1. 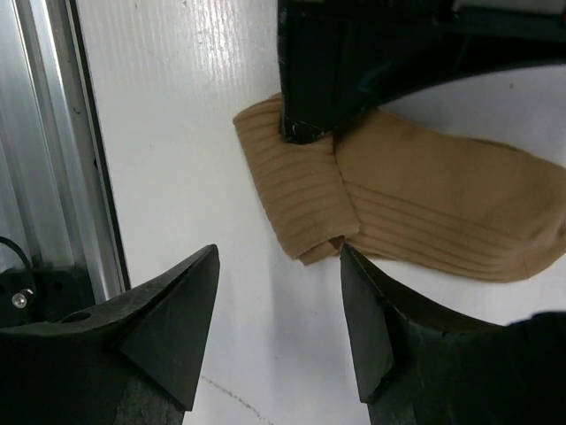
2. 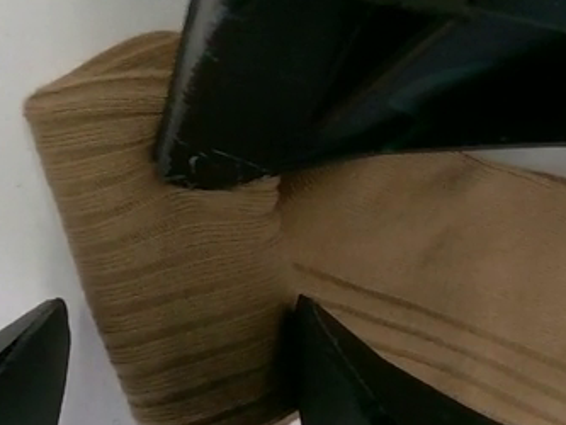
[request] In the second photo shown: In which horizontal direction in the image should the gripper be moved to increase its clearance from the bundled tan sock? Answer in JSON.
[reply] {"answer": "left"}
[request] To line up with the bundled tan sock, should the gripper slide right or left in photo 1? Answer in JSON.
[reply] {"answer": "right"}
